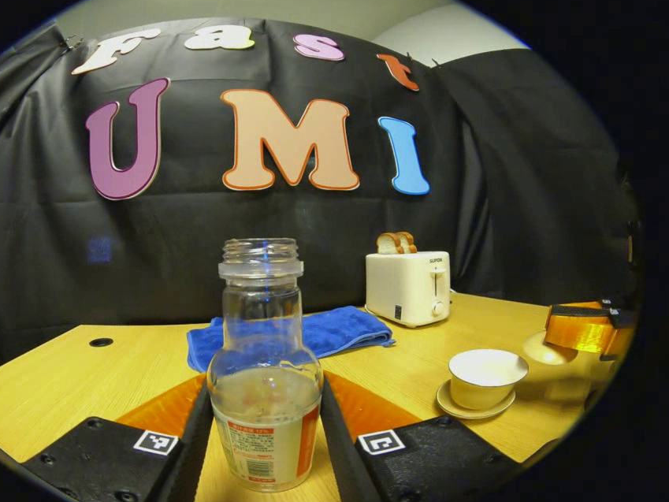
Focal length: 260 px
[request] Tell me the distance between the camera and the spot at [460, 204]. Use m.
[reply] 0.935 m
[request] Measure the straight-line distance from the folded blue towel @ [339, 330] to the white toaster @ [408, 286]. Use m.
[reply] 0.197 m
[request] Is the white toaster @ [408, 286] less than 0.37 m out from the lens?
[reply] nope
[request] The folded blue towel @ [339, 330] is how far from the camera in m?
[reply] 0.456 m
